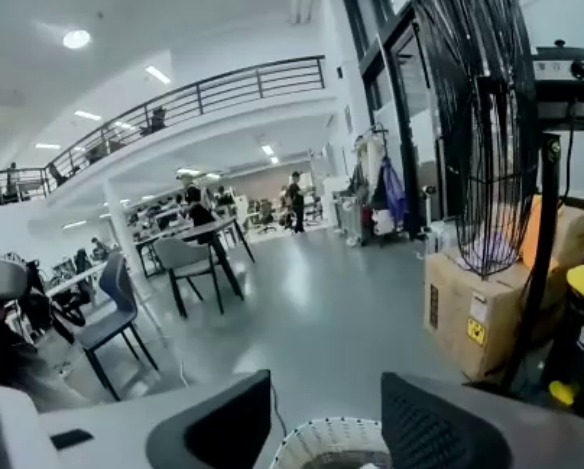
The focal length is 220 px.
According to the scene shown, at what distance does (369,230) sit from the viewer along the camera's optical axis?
2.932 metres

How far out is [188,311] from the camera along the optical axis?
213.7 centimetres

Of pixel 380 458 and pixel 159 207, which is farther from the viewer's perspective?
pixel 159 207

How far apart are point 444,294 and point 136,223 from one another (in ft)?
19.720

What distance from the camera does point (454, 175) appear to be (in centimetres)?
167.7

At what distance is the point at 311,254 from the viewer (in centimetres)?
310.4

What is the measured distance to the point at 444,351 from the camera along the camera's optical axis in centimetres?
83.6

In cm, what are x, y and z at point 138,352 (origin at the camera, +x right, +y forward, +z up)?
(-137.0, 156.1, -94.9)

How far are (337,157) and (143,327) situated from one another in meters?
4.577

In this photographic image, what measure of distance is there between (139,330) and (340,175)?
4.423 meters

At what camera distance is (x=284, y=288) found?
2169 mm

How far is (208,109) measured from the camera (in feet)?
14.663

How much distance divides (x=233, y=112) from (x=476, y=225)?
15.012 feet

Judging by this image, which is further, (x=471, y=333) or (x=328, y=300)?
(x=328, y=300)

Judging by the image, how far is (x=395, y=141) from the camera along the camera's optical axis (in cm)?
262.8

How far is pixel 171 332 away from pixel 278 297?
1.050m

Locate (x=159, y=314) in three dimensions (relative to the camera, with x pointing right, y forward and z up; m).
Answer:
(-1.529, 2.239, -0.853)

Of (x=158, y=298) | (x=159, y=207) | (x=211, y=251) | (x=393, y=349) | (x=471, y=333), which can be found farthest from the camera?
(x=159, y=207)

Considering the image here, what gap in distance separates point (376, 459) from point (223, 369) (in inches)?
42.67

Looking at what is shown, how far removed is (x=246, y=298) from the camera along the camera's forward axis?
2.129 metres

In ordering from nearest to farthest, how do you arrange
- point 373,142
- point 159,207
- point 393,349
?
point 393,349
point 373,142
point 159,207

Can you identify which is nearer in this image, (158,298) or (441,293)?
(441,293)

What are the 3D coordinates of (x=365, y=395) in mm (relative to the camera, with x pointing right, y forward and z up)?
(309, 771, -713)
